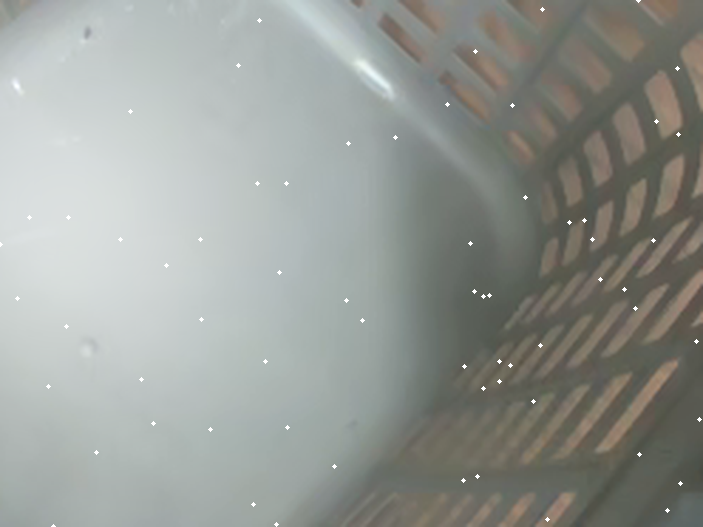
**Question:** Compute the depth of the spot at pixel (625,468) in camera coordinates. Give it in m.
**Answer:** ~0.137 metres

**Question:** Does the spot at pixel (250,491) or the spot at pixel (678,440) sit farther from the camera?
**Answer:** The spot at pixel (250,491)

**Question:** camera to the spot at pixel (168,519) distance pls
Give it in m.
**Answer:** ~0.357 metres

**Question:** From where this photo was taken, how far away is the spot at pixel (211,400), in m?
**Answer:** ~0.373 metres

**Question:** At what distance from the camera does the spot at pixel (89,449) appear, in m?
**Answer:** ~0.360 metres

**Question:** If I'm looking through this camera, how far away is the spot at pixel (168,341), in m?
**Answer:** ~0.377 metres

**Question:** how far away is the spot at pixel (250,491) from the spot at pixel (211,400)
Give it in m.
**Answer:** ~0.039 metres

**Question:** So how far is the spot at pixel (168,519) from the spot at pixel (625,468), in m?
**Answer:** ~0.255 metres

